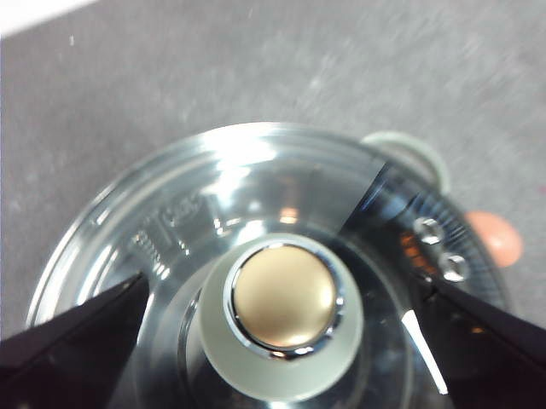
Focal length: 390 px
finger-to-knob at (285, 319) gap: 1.9 cm
